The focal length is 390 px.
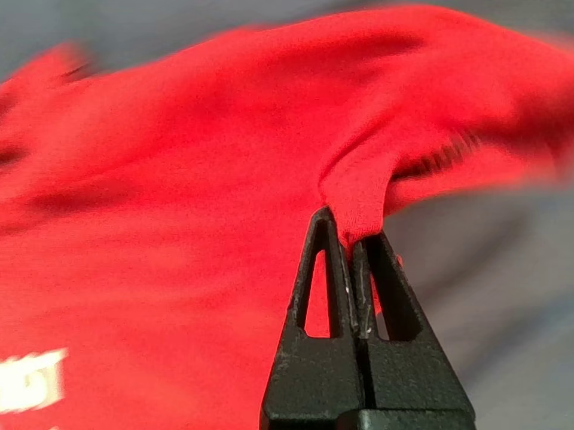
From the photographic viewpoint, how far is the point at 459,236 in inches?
6.78

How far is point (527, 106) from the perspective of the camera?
0.463 ft

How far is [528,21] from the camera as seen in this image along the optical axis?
0.525 ft

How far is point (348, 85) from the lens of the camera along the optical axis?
158 millimetres

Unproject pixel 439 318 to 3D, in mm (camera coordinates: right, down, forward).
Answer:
(71, 48, 176)

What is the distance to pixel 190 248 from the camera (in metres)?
0.18

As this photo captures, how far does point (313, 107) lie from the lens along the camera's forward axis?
0.16 meters

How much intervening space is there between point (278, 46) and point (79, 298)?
0.15 meters

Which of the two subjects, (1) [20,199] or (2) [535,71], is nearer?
(2) [535,71]

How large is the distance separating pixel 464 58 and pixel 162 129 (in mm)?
127

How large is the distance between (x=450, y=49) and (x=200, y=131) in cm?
10.8

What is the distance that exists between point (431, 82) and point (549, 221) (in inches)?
3.35

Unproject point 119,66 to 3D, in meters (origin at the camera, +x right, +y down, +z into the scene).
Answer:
(-0.083, -0.074, 0.195)

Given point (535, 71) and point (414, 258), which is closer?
point (535, 71)

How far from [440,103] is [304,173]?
0.06 meters

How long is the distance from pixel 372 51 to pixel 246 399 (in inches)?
6.43

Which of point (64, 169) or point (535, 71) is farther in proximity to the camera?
point (64, 169)

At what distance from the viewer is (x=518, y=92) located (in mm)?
139

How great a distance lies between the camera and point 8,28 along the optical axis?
0.20 m

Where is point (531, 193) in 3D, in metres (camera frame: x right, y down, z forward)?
(0.110, -0.010, 0.166)

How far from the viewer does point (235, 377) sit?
7.09 inches
